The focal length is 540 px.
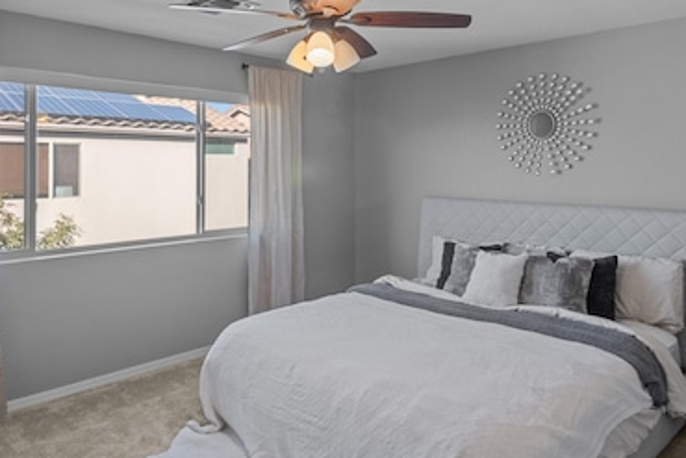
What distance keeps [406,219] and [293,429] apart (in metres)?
2.82

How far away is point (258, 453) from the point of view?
2.66 metres

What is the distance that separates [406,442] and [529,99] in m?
2.89

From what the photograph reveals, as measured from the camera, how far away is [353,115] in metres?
5.26

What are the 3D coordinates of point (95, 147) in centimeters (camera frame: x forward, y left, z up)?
(409, 189, 63)

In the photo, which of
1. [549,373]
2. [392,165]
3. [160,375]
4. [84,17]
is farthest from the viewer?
[392,165]

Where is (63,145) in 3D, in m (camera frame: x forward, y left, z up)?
(3.86, 2.00, 0.61)

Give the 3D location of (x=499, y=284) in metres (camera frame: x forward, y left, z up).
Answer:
(3.41, -0.98, -0.33)

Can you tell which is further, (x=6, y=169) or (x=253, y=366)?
(x=6, y=169)

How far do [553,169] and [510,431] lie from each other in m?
2.50

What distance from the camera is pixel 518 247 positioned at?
379 centimetres

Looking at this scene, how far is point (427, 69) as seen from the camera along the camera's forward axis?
15.2 feet

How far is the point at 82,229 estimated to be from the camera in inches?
154

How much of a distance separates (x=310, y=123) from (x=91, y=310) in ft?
7.71

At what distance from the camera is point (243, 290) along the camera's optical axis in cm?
459

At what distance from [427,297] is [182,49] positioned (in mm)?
2567

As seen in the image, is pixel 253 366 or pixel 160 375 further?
pixel 160 375

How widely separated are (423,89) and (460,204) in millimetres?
1103

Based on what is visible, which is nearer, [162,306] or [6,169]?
[6,169]

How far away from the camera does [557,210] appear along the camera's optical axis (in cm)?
385

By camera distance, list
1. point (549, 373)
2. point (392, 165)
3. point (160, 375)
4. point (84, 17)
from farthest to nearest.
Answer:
1. point (392, 165)
2. point (160, 375)
3. point (84, 17)
4. point (549, 373)

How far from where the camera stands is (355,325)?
3.00 metres

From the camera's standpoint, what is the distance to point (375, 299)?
11.7 ft
